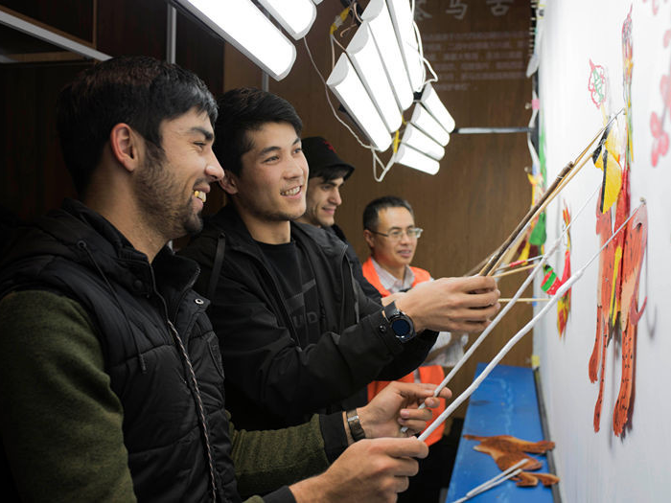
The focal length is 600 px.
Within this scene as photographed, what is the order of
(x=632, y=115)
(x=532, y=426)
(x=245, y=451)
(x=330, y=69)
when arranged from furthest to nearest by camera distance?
(x=330, y=69), (x=532, y=426), (x=245, y=451), (x=632, y=115)

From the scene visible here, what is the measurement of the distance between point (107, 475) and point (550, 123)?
212 centimetres

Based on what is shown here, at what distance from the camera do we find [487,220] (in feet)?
13.1

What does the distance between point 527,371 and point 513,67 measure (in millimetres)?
1940

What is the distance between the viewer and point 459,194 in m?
4.03

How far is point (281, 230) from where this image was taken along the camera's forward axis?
1397 millimetres

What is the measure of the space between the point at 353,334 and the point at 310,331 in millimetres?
212

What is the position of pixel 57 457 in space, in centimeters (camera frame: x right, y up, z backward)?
(-29, -22, -64)

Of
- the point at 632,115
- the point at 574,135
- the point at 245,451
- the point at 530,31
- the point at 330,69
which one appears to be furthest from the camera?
the point at 330,69

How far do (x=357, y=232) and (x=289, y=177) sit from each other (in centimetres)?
288

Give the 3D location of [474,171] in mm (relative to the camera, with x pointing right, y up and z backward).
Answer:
(937, 535, -3997)

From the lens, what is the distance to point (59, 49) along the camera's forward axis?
1969 mm

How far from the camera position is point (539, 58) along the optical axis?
9.99 ft

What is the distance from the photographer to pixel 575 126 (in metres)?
1.43

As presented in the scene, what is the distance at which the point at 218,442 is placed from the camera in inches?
34.9

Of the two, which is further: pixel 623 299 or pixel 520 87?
pixel 520 87

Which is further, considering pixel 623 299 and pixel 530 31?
pixel 530 31

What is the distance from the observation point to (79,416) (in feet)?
2.12

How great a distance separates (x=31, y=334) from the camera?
64 centimetres

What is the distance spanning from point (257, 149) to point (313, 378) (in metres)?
0.53

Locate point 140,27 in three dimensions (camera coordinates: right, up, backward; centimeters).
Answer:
(-79, 91, -245)

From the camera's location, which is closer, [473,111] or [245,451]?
[245,451]

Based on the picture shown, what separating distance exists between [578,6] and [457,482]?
136cm
